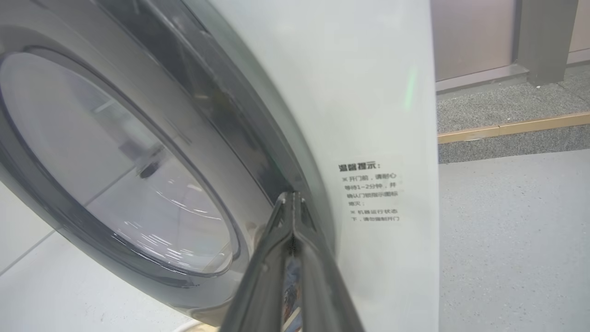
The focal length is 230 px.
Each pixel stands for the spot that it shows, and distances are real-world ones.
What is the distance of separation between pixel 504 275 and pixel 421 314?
0.449 meters

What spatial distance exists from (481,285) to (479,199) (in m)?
0.266

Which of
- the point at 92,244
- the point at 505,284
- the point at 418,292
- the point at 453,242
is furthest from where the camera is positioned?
the point at 453,242

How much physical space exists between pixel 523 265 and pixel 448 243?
14.8 centimetres

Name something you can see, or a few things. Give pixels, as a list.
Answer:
- washing machine door (115, 161)

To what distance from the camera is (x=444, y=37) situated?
0.836 metres

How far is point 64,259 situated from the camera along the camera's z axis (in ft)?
4.190

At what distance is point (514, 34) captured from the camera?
77.2 centimetres

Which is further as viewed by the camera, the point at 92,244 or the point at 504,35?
the point at 504,35

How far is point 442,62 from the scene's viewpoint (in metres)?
0.875

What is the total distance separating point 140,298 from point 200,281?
2.499ft

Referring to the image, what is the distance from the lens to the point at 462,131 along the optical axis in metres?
0.722

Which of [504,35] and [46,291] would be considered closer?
[504,35]

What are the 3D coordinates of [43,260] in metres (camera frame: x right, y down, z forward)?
(-1.557, 0.601, 1.329)

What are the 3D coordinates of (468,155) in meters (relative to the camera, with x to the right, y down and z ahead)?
(0.594, -0.031, 0.750)

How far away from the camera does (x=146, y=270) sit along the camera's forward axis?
34.3cm

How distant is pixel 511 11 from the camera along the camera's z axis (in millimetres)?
735

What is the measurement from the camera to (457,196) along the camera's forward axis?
663mm
